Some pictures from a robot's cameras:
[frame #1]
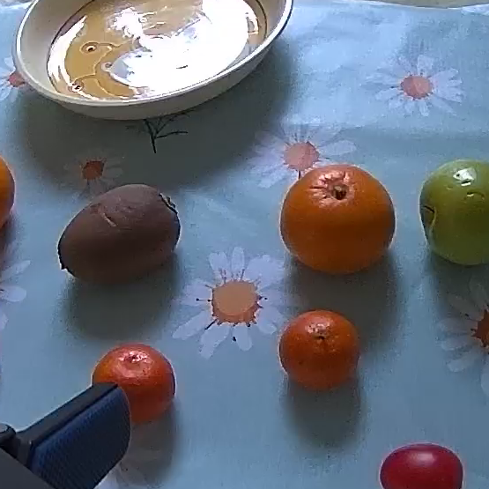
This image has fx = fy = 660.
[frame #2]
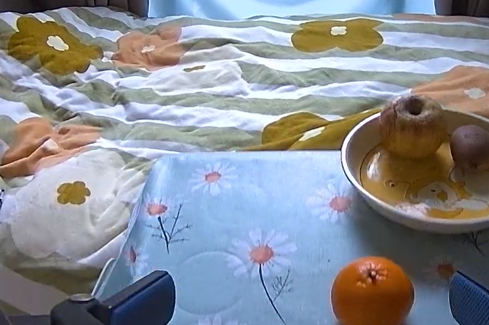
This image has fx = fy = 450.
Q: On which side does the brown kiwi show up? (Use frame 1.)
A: left
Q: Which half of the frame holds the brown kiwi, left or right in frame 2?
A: right
